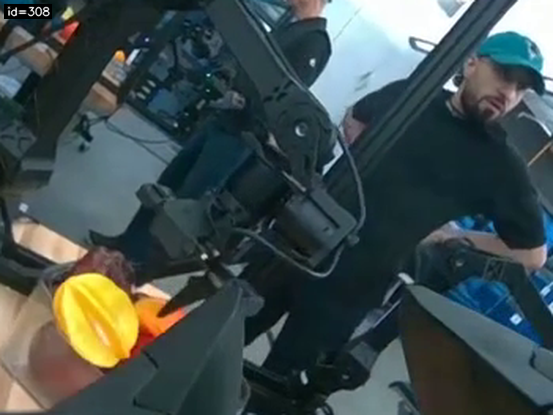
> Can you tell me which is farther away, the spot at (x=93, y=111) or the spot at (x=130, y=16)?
the spot at (x=93, y=111)
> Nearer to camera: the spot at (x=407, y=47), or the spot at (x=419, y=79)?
the spot at (x=419, y=79)
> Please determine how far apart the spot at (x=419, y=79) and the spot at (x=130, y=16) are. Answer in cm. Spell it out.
thirty-seven centimetres
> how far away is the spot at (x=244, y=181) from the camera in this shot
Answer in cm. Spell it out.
fifty-two centimetres
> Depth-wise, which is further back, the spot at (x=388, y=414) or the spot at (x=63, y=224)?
the spot at (x=388, y=414)
